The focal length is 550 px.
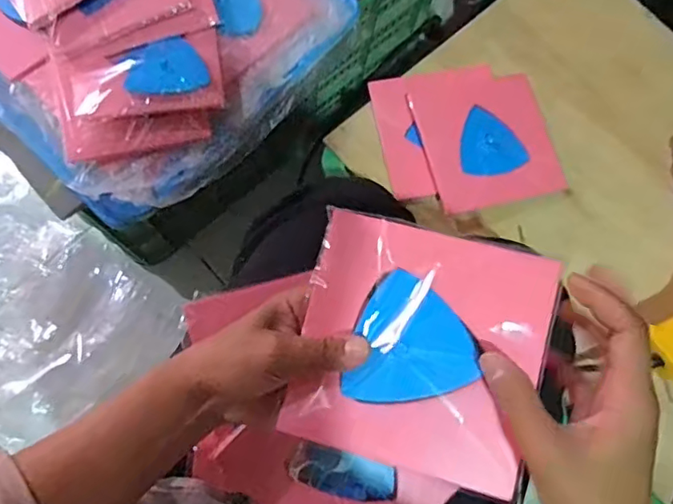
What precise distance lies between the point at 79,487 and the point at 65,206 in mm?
339

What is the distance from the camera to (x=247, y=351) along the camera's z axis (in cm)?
31.9

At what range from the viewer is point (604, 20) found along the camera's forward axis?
0.651m

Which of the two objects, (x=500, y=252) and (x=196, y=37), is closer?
(x=500, y=252)

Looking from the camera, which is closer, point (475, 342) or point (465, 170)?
point (475, 342)

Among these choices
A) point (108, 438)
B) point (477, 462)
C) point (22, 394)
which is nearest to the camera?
point (108, 438)

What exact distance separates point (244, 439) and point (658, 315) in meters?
0.419

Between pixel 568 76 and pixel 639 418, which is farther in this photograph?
pixel 568 76

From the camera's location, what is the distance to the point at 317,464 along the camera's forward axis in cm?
39.4

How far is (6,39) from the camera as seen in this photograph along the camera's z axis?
1.799ft

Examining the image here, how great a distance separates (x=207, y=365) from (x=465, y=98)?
0.422 meters

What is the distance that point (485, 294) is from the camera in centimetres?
32.5

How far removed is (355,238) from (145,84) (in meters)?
0.311

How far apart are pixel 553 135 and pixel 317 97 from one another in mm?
352

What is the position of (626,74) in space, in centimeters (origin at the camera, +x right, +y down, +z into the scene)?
(33.8, -20.7, 64.9)

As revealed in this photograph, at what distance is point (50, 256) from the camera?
85.1 centimetres

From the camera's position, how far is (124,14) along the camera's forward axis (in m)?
0.536

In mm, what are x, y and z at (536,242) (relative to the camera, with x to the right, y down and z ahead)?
(209, -10, 580)

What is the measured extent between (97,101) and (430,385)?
0.431 m

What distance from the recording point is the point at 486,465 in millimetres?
390

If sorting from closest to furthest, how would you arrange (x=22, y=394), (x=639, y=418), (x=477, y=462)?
(x=639, y=418) < (x=477, y=462) < (x=22, y=394)

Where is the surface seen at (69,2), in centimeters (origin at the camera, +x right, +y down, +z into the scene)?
(-25.7, -24.0, 52.3)

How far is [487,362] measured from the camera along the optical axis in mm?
303
